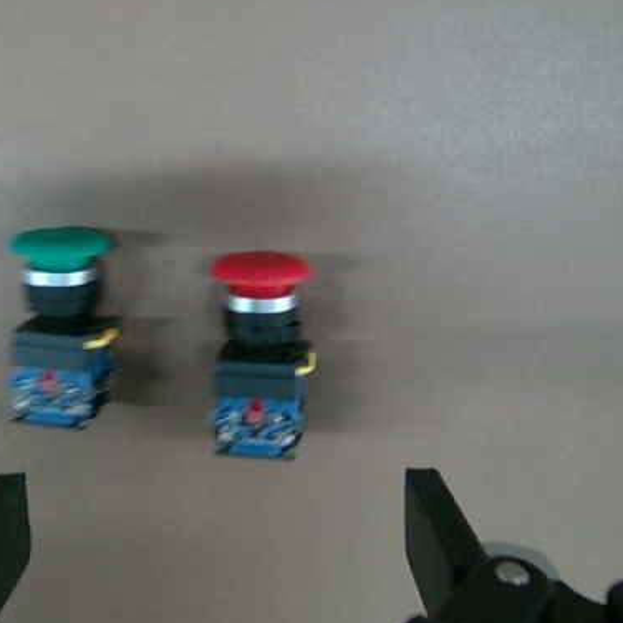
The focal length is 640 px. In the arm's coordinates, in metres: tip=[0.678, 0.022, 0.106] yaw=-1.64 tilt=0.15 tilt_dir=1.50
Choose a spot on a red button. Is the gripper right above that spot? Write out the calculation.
Red button: at (259, 355)
Going straight down, the gripper lands at: (263, 376)
Offset right in the image ≈ -0.002 m
Offset up in the image ≈ 0.007 m
Image right, in the arm's axes = (cos(yaw), sin(yaw)) = (cos(-1.64), sin(-1.64)) = (-0.069, -0.998)
Image up, in the arm's axes = (-sin(yaw), cos(yaw)) = (0.998, -0.069)
Move = offset right × image right + offset up × image up = -0.002 × (-0.069, -0.998) + 0.007 × (0.998, -0.069) = (0.007, 0.002) m
New position = tip + move = (0.678, 0.022) + (0.007, 0.002) = (0.685, 0.024) m
Length of the move = √(0.007² + 0.002²) = 0.007 m
Lined up (within 0.02 m)? 0.007 < 0.02, so yes
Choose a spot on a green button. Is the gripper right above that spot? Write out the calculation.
Green button: at (62, 327)
Going straight down, the gripper lands at: (263, 376)
Offset right in the image ≈ -0.085 m
Offset up in the image ≈ 0.016 m
Image right, in the arm's axes = (cos(yaw), sin(yaw)) = (cos(-1.64), sin(-1.64)) = (-0.069, -0.998)
Image up, in the arm's axes = (-sin(yaw), cos(yaw)) = (0.998, -0.069)
Move = offset right × image right + offset up × image up = -0.085 × (-0.069, -0.998) + 0.016 × (0.998, -0.069) = (0.022, 0.084) m
New position = tip + move = (0.678, 0.022) + (0.022, 0.084) = (0.700, 0.106) m
Length of the move = √(0.022² + 0.084²) = 0.087 m
Lined up (within 0.02 m)? 0.087 ≥ 0.02, so no
